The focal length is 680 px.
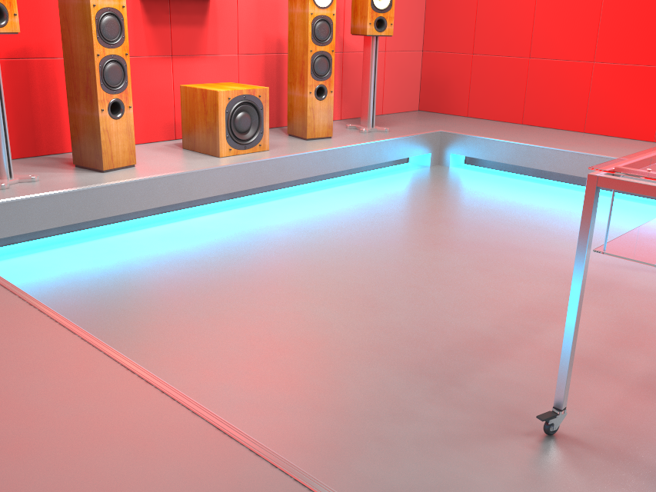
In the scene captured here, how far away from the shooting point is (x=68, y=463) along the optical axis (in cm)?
118

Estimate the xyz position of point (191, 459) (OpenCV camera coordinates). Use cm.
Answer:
(-24, 37, 120)

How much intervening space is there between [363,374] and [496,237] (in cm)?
155

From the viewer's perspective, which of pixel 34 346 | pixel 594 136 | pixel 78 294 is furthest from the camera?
pixel 594 136

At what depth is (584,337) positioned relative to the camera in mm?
2278

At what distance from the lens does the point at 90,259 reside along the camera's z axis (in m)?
2.88

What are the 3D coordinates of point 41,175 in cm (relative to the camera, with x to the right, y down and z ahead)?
(-134, -33, 321)

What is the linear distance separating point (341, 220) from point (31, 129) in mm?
1676

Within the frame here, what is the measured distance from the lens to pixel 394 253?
10.0ft

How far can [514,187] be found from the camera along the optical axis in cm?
435

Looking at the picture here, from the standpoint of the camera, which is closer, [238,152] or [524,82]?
[238,152]

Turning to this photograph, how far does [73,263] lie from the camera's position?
2.83 m

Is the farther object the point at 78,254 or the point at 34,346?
the point at 78,254

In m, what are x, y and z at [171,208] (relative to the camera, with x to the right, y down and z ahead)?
(-0.82, -0.20, 3.61)

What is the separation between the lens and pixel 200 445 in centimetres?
124

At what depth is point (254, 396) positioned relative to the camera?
187cm

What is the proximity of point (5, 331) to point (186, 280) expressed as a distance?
105 cm

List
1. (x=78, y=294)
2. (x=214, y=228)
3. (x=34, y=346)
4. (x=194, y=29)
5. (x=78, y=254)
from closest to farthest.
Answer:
1. (x=34, y=346)
2. (x=78, y=294)
3. (x=78, y=254)
4. (x=214, y=228)
5. (x=194, y=29)

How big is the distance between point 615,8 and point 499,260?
2644mm

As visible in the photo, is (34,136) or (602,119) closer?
(34,136)

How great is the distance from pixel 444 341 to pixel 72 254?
1.66 m

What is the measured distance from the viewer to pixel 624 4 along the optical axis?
4.59 metres

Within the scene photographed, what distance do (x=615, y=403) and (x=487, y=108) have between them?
12.9 ft
